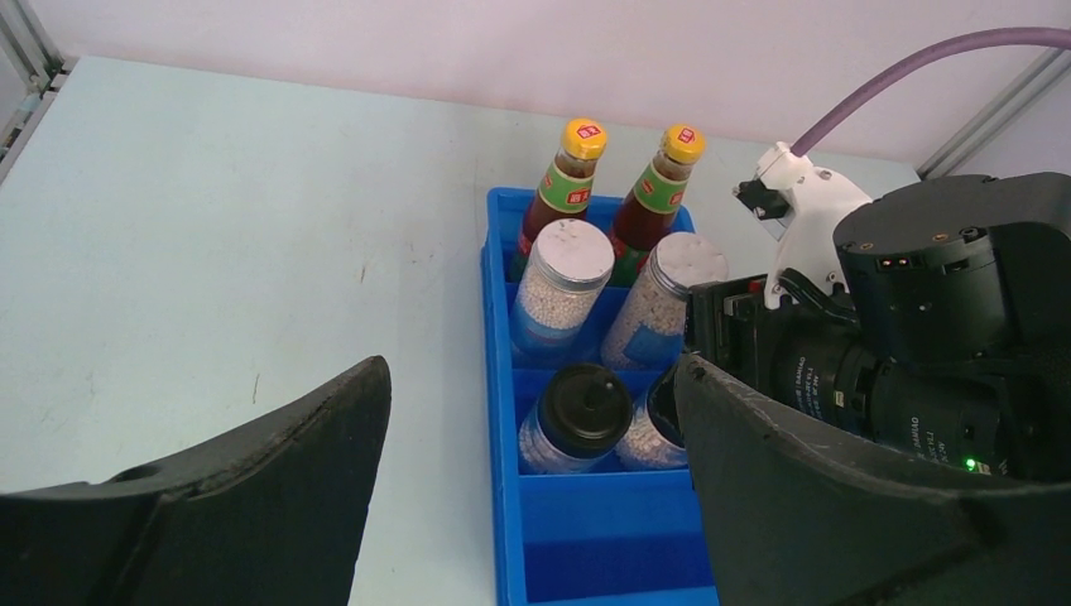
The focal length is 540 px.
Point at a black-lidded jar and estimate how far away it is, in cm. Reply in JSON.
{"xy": [574, 426], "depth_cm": 35.5}
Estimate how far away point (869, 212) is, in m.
0.208
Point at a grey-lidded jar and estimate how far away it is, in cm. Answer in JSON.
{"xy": [570, 261], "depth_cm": 37.7}
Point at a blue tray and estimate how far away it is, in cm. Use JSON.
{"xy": [600, 543], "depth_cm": 42.4}
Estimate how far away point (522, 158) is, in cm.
64.9
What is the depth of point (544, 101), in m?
0.691
